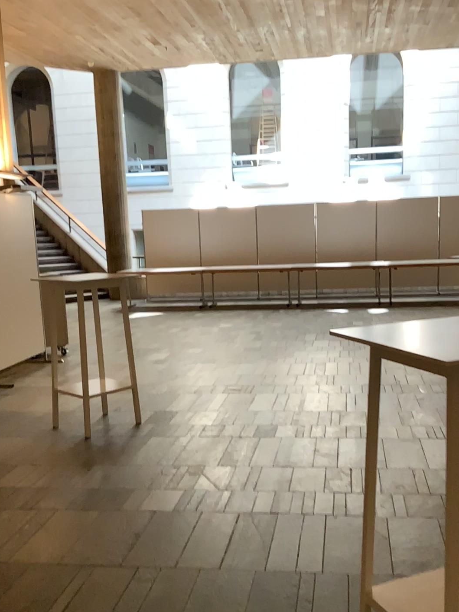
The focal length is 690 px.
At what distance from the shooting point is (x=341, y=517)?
3.55 metres

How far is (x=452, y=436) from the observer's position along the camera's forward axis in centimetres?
187

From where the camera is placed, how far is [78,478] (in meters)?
4.27

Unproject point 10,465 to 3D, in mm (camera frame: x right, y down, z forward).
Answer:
(-1427, 1043, 4532)

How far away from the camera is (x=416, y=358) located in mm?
1983

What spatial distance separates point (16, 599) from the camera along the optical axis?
2888mm

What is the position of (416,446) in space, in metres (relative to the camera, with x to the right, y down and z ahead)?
(1.24, 0.93, 4.55)

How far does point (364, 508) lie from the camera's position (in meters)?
2.20

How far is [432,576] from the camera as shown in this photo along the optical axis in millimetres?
2444

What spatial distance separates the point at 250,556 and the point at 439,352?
1668mm

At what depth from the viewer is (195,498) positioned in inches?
153

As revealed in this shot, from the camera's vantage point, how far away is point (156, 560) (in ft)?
10.5

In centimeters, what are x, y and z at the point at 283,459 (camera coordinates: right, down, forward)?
(35, 100, 446)
